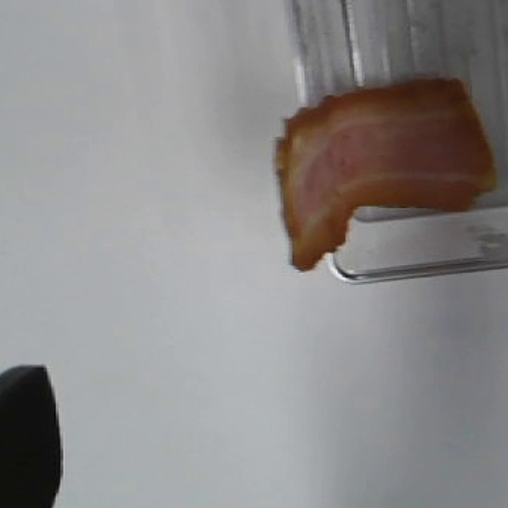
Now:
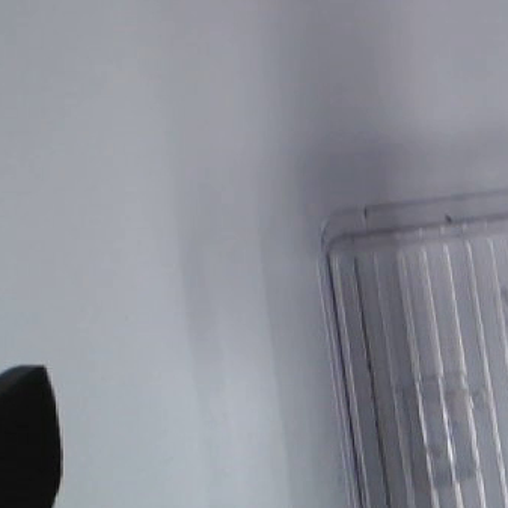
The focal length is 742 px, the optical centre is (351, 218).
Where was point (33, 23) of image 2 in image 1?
out of view
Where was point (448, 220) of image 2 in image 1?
out of view
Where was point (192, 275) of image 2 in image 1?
out of view
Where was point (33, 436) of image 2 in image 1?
on the gripper
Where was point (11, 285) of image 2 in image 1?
out of view
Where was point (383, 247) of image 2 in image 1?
out of view
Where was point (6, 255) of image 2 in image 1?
out of view
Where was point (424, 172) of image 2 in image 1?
out of view
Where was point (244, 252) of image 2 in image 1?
out of view
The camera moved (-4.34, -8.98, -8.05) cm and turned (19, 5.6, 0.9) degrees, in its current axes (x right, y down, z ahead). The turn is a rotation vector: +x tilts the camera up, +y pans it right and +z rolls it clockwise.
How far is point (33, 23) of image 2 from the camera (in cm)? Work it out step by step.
Match in image 1: out of view, so can't triangulate
Depth ≈ 35.8 cm
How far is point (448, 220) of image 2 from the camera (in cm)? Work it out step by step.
Match in image 1: out of view, so can't triangulate
Depth ≈ 36.7 cm
